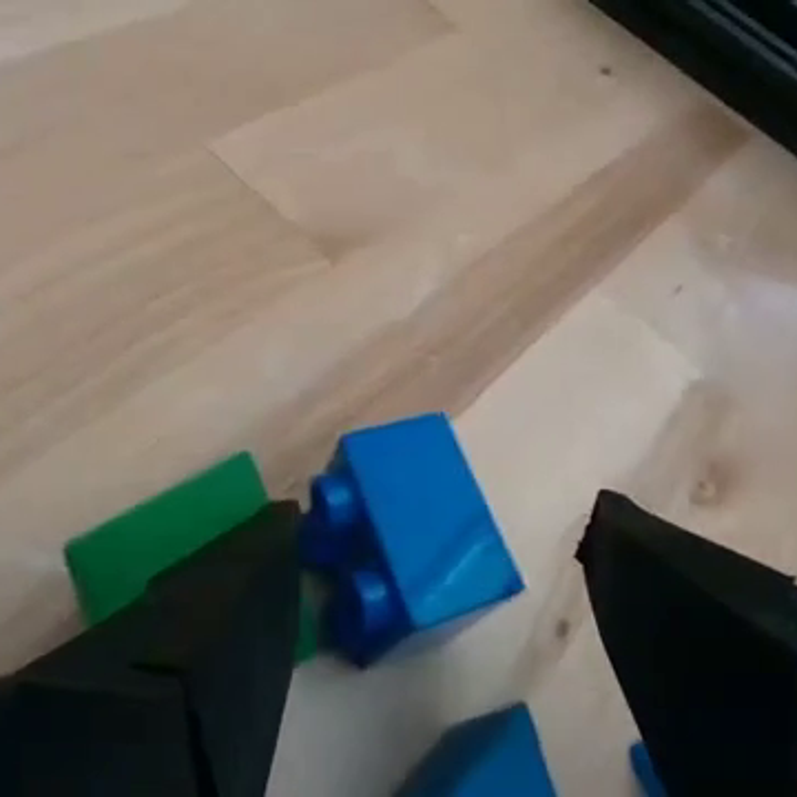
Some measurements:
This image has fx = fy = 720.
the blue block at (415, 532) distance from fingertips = 0.5 cm.
